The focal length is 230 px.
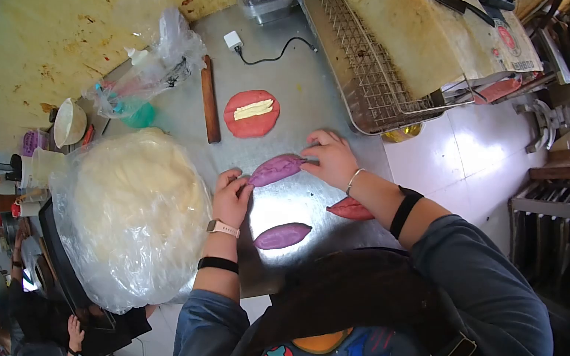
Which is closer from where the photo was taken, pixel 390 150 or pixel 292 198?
pixel 292 198

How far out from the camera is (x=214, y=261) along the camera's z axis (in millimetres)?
392

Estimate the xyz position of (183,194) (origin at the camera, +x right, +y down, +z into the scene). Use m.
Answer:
(-0.232, 0.039, 0.481)

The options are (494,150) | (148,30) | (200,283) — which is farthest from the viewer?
(494,150)

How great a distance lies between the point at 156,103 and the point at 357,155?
553 mm

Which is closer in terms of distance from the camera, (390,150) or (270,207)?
(270,207)

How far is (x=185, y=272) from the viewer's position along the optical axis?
0.435 metres

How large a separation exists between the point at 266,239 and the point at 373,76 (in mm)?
443

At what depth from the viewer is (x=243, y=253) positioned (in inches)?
25.77

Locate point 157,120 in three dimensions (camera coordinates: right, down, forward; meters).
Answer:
(-0.353, -0.156, 0.544)

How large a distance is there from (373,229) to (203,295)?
37.4cm

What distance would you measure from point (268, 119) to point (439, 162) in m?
1.264

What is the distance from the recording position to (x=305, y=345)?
198 millimetres

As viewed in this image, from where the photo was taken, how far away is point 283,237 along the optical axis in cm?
47.4

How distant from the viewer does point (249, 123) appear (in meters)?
0.496

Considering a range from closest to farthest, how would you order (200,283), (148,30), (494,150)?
1. (200,283)
2. (148,30)
3. (494,150)

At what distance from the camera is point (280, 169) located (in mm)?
461

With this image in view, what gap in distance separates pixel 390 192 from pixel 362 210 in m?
0.104

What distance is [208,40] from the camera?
1.779 ft

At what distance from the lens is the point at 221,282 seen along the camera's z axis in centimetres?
35.3

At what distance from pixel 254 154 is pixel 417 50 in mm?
467

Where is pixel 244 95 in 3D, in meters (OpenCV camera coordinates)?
(-0.096, -0.191, 0.502)
